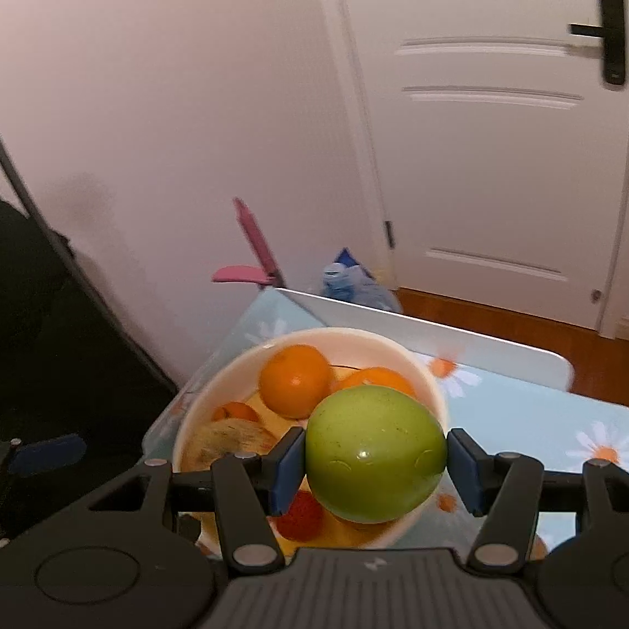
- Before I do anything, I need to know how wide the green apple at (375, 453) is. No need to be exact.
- Probably around 2 inches.
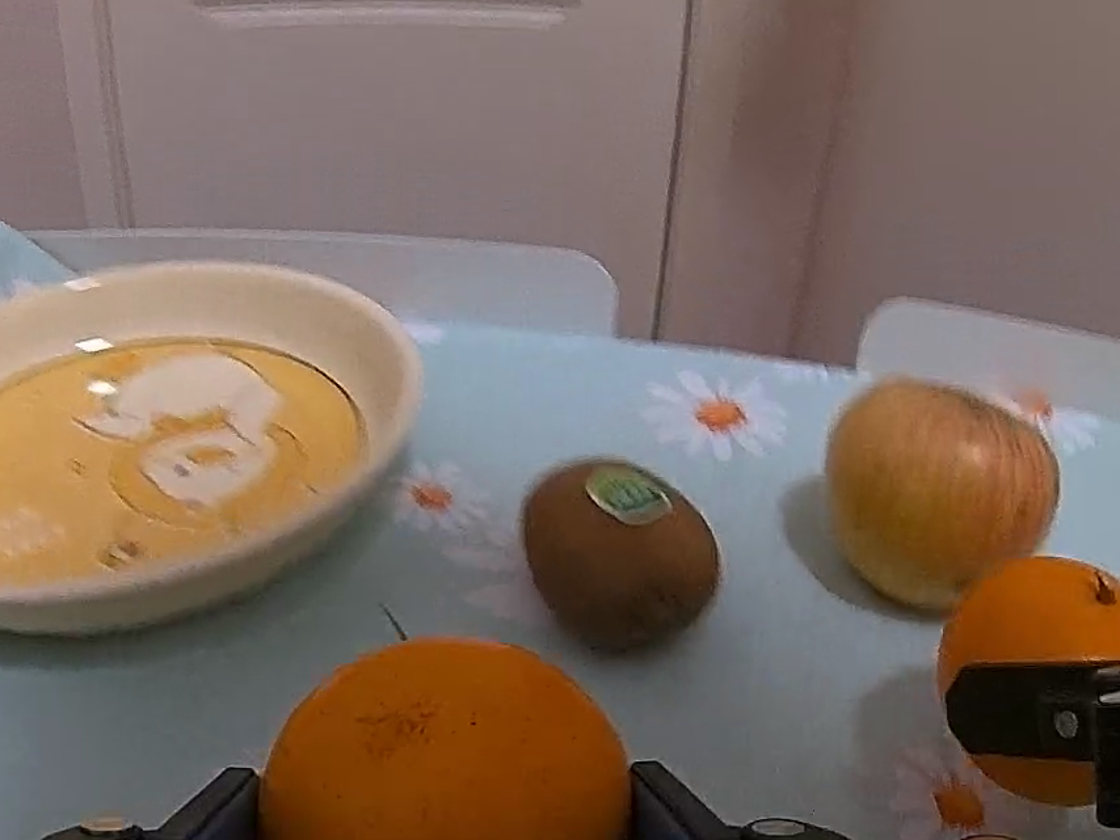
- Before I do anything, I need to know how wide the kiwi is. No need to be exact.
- Probably around 2 inches.
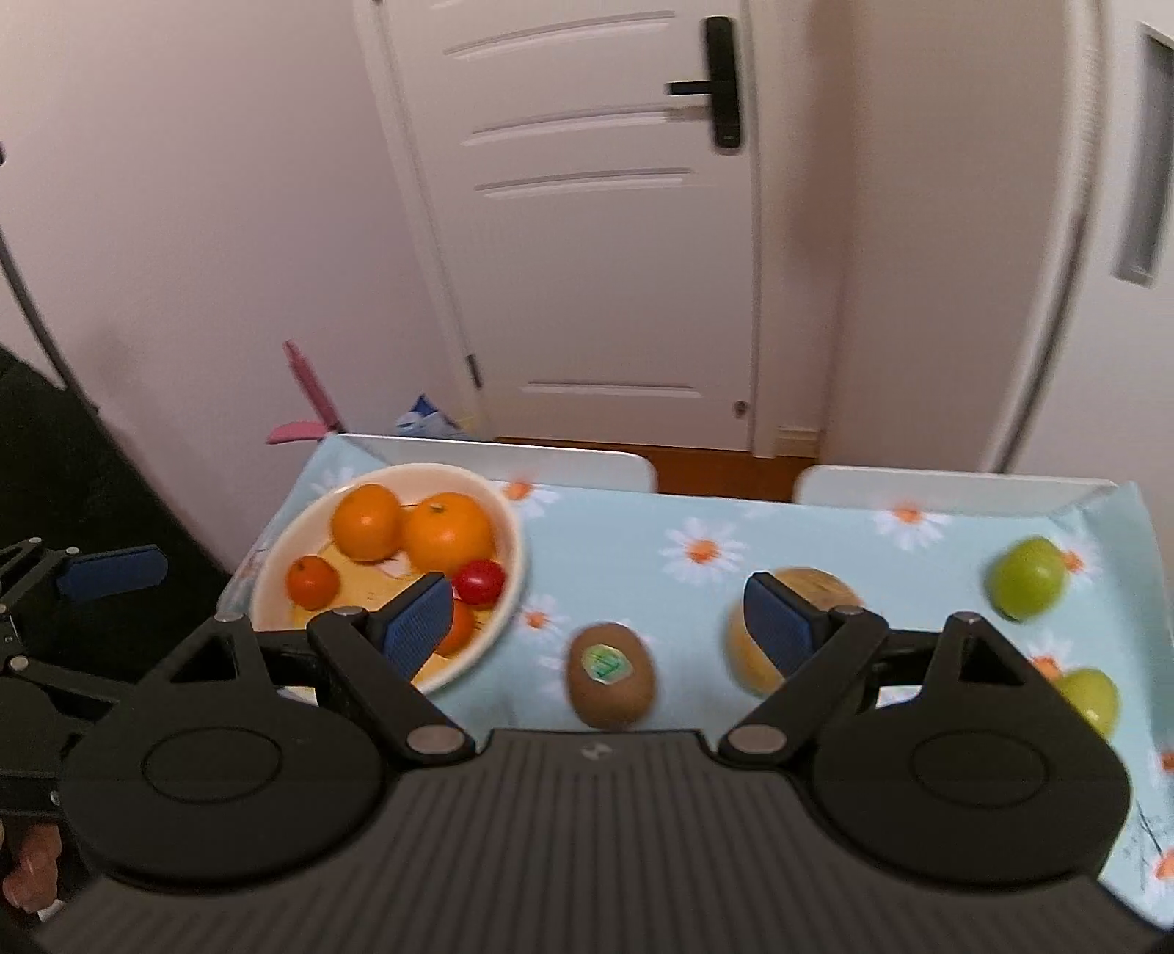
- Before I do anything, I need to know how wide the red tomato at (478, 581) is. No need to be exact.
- Probably around 1 inch.
